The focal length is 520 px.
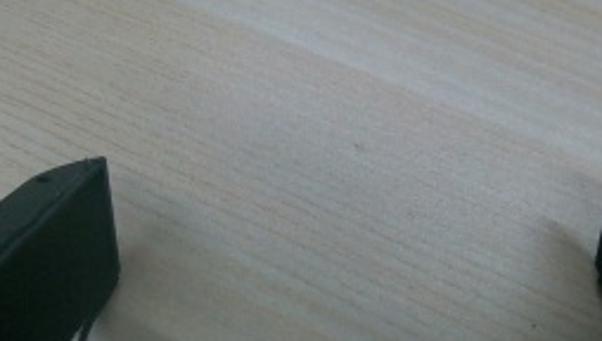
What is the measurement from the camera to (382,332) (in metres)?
0.095

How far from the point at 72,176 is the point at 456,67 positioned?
0.086 meters

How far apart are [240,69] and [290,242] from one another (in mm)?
43

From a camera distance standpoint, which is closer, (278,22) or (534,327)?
(534,327)

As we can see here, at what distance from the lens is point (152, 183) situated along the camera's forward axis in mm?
108

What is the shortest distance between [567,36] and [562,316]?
6.7 centimetres

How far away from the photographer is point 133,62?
12.1 centimetres

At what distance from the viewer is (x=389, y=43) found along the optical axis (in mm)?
122

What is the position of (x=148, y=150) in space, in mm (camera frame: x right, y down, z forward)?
(-33, -4, 111)

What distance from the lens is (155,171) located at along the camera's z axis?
0.109 meters

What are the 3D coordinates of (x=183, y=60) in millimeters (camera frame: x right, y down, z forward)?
(-28, -26, 121)

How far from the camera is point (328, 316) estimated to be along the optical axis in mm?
97

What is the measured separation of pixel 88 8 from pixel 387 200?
0.088m

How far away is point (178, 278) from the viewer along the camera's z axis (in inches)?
3.94

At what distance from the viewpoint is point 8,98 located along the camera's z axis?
117 mm

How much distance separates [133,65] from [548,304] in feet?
0.334

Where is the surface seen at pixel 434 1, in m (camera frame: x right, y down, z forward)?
(0.034, -0.043, 0.127)

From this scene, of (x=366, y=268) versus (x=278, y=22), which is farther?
(x=278, y=22)

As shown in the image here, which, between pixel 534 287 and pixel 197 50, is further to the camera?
pixel 197 50

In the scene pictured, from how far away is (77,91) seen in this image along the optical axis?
11.8 centimetres
